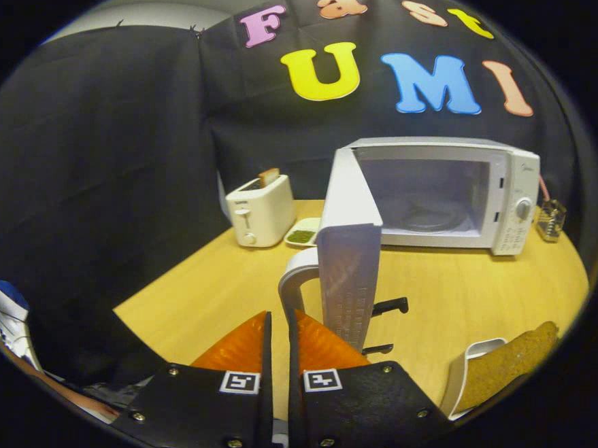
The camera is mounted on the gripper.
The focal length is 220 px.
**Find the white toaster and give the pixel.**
(260,211)

